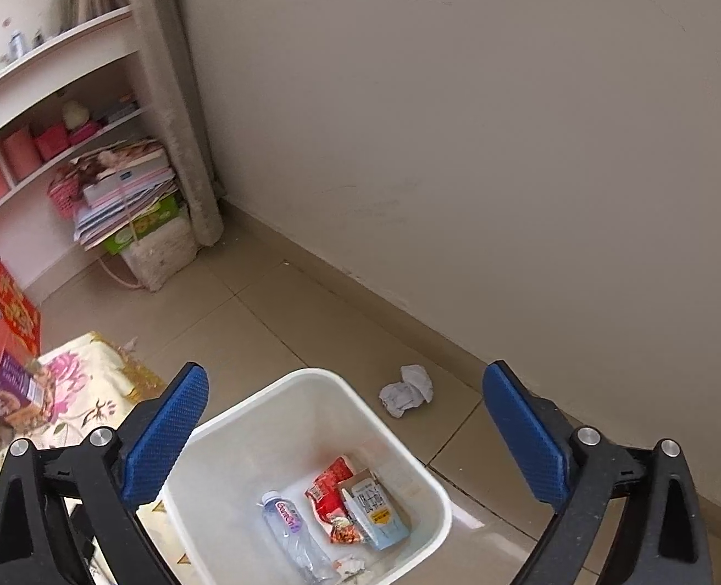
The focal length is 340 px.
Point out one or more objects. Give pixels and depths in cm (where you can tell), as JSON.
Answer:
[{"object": "red wrapper", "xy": [328, 490], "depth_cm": 42.6}, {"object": "pale blue carton", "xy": [375, 512], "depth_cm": 38.8}, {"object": "white bin", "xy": [293, 408], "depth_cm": 36.1}, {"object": "clear plastic bottle", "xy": [293, 534]}, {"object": "crumpled paper wad", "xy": [405, 390], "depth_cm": 55.2}]

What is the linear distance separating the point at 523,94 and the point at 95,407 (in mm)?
605

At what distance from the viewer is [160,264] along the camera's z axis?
818mm

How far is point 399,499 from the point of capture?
0.390 meters

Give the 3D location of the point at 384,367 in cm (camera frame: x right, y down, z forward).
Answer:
(4.6, 14.5, 64.1)

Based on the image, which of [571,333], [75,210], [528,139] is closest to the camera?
[528,139]

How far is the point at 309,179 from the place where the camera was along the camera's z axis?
60.6 centimetres

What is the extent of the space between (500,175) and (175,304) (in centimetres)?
82.0

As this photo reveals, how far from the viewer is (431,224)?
45.3 cm

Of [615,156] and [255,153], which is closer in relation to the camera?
[615,156]

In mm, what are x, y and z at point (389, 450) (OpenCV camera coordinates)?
(27, 145, 285)

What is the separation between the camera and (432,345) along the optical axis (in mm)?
605

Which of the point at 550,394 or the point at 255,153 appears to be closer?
the point at 550,394

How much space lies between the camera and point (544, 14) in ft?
0.601

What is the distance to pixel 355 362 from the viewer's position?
0.655 metres

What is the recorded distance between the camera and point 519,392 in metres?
0.087

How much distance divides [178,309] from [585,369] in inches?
34.80

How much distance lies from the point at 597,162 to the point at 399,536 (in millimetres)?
488
